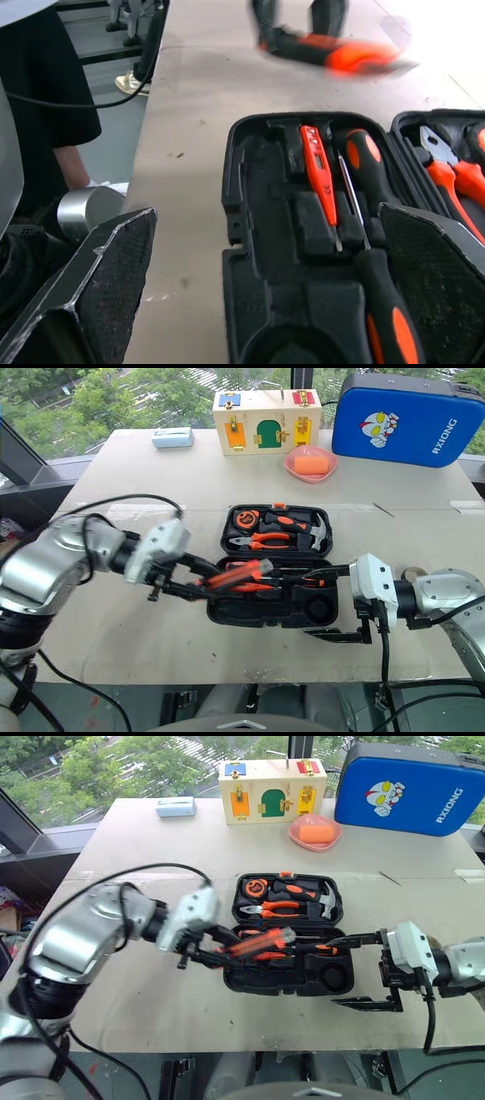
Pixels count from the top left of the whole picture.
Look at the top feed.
Question: Camera distance of the spot at pixel 424,170?
Answer: Somewhere near 22.6 centimetres.

Question: How far off is the slim orange tester pen at pixel 318,170 from whoever took this picture?
Answer: 23.6 centimetres, roughly.

Question: Is the spot at pixel 266,311 less than 9 centimetres from the camera? (yes/no)
Answer: No

Question: What is the depth value of the spot at pixel 406,27?
Answer: I'd say 44.0 centimetres.

Question: What's the range from the camera to the spot at pixel 359,285?
Answer: 17.8 centimetres or so.

